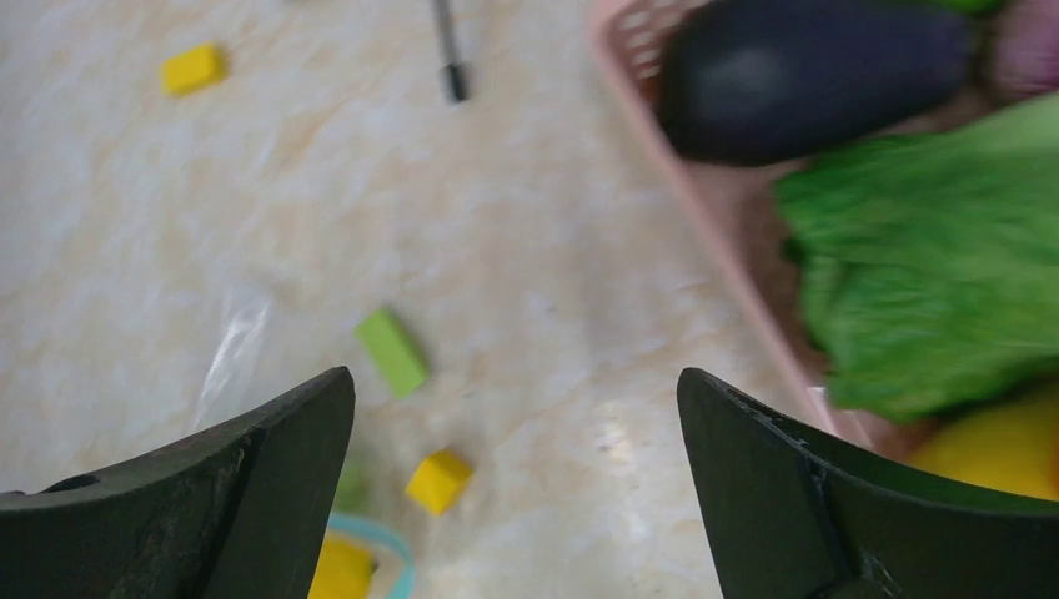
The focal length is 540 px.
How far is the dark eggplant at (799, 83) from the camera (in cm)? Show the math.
Physical span ≈ 12.3 cm
Edges: (661, 83), (960, 83)
Apparent span = 960 - 661 = 299 px
Depth = focal length * physical span / apparent span = 540 * 12.3 / 299 = 22.2 cm
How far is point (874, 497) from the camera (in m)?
0.066
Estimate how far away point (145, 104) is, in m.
0.423
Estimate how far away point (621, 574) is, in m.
0.299
